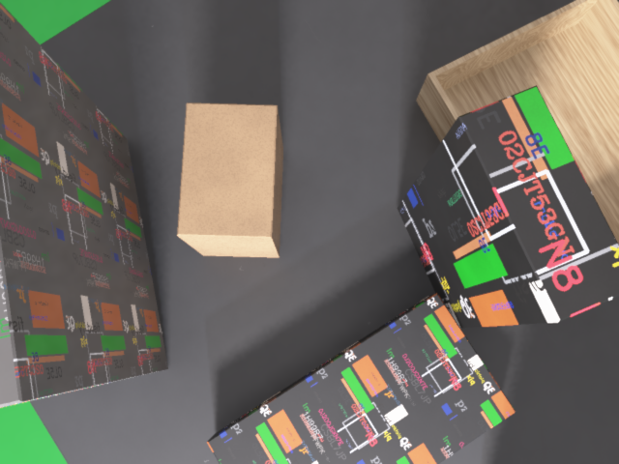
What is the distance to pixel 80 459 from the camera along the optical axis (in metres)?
0.400

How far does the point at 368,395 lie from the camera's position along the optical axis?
0.373m

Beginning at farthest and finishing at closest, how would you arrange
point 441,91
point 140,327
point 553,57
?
point 553,57 > point 441,91 > point 140,327

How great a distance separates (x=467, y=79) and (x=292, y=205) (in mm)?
166

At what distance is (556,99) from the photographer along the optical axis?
1.452ft

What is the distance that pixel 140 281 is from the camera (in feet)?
1.274

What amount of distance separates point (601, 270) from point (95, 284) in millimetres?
239

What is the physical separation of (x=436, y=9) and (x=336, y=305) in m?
0.247

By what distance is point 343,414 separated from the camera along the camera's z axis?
37.1 cm

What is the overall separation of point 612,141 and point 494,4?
0.141 meters

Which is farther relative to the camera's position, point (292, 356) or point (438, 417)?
point (292, 356)

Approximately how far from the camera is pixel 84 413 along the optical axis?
405mm

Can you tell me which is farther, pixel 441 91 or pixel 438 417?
pixel 441 91

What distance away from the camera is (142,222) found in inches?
16.90

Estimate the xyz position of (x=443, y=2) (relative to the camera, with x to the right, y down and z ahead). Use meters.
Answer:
(0.106, -0.182, 0.461)

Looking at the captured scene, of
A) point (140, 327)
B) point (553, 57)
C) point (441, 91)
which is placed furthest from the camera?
point (553, 57)

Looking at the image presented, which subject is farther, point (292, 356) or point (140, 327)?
point (292, 356)

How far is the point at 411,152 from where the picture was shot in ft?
1.439

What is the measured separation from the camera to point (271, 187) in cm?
34.5

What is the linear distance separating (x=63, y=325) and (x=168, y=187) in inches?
7.81

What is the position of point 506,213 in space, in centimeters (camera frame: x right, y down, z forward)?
(8.3, -0.8, 24.4)

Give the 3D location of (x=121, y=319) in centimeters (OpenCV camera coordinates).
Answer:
(-10.7, 5.0, 33.0)

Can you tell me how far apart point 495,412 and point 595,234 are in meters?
0.173
